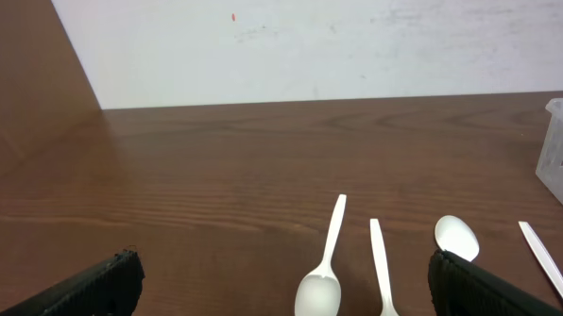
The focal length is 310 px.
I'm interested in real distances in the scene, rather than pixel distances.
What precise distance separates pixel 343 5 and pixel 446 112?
0.250 m

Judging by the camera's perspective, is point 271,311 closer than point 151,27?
Yes

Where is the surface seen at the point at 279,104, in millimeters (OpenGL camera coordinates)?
(-5, 109, -626)

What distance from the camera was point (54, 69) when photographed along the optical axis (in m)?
0.605

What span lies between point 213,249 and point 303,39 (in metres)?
0.403

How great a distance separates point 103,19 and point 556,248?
0.770m

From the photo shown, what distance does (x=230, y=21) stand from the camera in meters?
0.559

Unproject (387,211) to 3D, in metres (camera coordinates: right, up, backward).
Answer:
(0.118, -0.060, -0.339)

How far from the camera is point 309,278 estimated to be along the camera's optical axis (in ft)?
0.904

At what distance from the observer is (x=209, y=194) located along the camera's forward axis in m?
0.404

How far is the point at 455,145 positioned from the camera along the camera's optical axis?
1.412ft

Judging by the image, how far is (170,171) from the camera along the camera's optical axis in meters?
0.464

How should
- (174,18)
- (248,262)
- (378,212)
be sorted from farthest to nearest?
(174,18)
(378,212)
(248,262)

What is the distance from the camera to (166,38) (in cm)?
59.7

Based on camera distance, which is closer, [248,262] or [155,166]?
[248,262]

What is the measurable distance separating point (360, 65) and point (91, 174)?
0.494 metres

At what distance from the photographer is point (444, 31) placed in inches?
20.05

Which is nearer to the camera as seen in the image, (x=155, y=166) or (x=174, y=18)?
(x=155, y=166)

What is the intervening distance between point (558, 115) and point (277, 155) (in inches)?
13.04

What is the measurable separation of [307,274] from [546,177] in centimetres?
29.1

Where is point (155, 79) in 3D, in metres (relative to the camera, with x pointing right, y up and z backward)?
(-0.269, 0.167, -0.652)

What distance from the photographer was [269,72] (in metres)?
0.599

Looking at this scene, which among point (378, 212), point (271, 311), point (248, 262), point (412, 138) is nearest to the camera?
point (271, 311)
